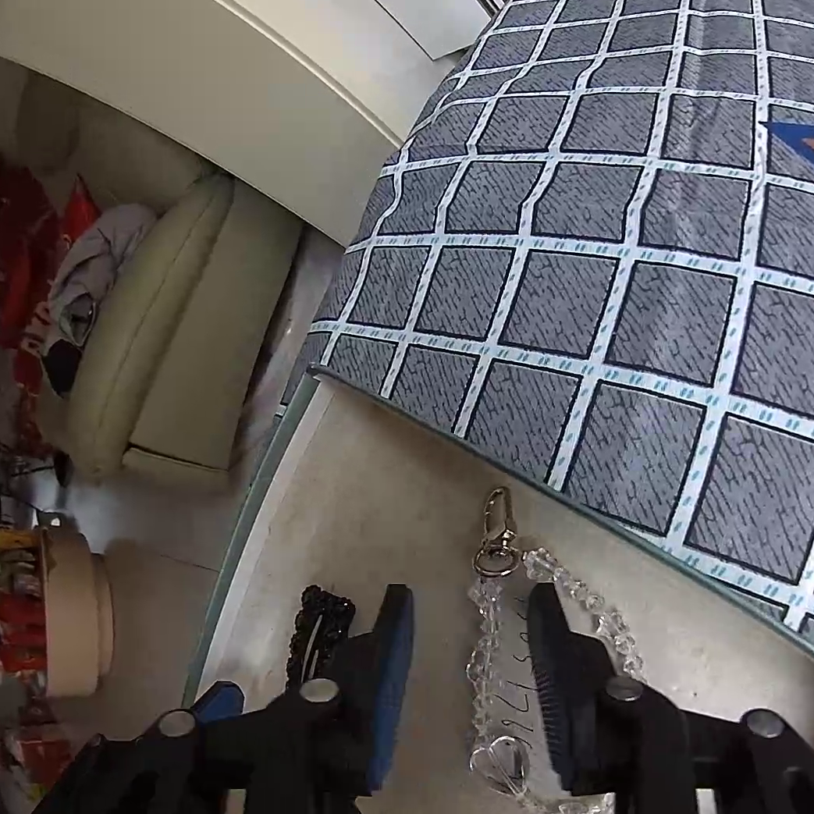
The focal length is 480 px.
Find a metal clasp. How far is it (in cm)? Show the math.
Pixel: (499, 557)
Endpoints: (493, 577), (510, 497)
Apparent size = sqrt((510 - 493)^2 + (577 - 497)^2) = 82 px
True size ≈ 2.4 cm
Depth = focal length * true size / apparent size = 480 * 2.4 / 82 = 14.0 cm
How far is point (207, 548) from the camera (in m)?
1.19
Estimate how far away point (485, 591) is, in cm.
14.0
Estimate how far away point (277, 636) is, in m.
0.19
